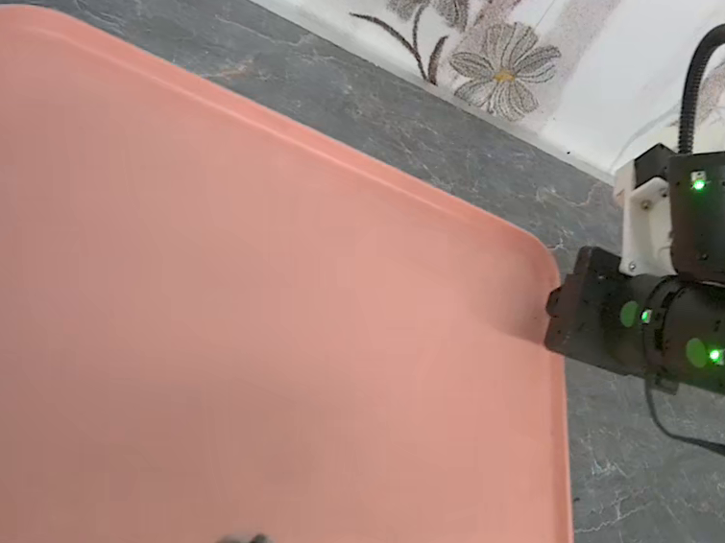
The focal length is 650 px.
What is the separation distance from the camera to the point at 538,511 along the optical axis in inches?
15.79

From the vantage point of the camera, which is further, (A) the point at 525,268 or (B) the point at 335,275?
(A) the point at 525,268

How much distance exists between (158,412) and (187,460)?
0.084ft

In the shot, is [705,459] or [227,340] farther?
[705,459]

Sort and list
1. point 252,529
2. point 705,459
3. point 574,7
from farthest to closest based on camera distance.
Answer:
1. point 574,7
2. point 705,459
3. point 252,529

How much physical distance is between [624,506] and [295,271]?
0.868 ft

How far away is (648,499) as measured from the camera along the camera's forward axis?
441 millimetres

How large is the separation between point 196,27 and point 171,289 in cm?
20.4

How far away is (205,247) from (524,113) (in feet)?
1.226

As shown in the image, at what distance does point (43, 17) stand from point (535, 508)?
394mm

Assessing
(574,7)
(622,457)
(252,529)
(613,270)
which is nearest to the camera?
(252,529)

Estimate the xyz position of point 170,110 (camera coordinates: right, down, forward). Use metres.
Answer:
(-0.108, -0.094, 0.452)

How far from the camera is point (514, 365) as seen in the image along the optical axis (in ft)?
1.490

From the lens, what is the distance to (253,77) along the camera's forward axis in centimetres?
50.1

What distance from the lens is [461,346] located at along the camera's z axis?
44.4 centimetres

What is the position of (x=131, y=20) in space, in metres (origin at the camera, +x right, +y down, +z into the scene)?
(-0.138, -0.154, 0.480)

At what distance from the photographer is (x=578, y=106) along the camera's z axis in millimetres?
640

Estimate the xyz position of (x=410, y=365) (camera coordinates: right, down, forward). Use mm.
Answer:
(33, 54, 420)

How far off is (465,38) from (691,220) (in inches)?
14.34

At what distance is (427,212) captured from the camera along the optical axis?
50.0 centimetres

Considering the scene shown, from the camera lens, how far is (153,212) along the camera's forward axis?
409mm

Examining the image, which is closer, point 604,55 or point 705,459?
point 705,459

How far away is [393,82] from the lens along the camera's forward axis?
573mm
